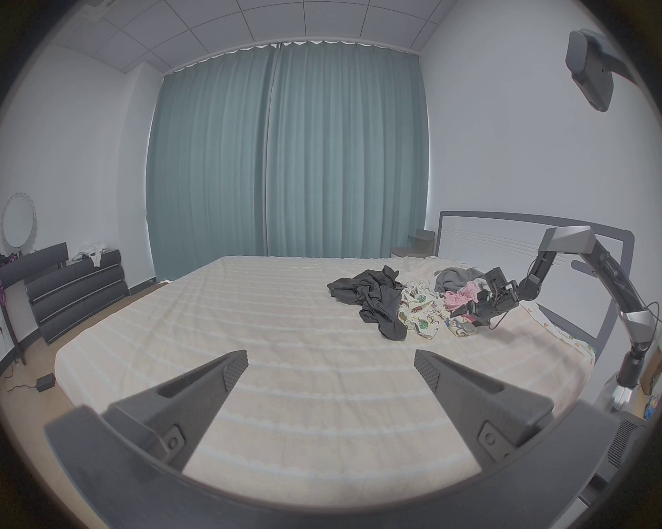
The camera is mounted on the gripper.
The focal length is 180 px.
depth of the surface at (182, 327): 0.471 m
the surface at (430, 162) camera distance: 1.566 m
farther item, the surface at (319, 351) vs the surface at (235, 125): the surface at (235, 125)
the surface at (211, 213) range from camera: 1.643 m
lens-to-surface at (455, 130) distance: 1.104 m
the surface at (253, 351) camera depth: 0.417 m
